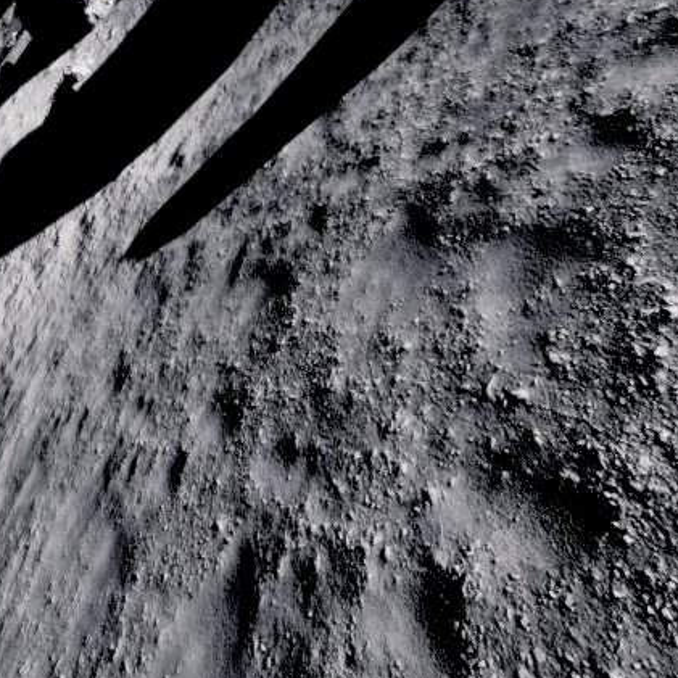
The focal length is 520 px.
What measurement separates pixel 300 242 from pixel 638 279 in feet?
16.2

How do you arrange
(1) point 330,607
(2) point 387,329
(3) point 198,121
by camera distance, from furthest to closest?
(3) point 198,121 > (2) point 387,329 > (1) point 330,607

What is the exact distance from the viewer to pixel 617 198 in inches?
164

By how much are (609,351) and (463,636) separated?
2032 mm

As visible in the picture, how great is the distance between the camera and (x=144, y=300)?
11.1m

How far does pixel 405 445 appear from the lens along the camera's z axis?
164 inches

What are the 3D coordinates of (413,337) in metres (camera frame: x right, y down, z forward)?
(0.68, 0.00, 4.85)

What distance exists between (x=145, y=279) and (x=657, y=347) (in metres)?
10.7

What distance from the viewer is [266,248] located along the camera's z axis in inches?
333

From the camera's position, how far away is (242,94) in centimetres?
1528

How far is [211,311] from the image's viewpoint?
27.8 feet

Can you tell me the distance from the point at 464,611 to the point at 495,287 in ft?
8.48

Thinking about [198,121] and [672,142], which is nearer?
[672,142]

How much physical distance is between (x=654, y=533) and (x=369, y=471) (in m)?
2.08

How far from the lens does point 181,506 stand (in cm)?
580

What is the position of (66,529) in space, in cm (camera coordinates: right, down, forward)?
(-407, 284, 735)

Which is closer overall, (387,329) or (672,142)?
(672,142)

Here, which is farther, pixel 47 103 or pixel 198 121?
pixel 47 103

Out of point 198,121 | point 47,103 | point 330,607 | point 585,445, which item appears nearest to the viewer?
point 585,445

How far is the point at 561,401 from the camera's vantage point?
3499 millimetres

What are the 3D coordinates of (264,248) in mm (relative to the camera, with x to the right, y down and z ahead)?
(-1236, -1461, 8494)

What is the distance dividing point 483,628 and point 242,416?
3751 mm

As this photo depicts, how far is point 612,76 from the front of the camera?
5.04 meters
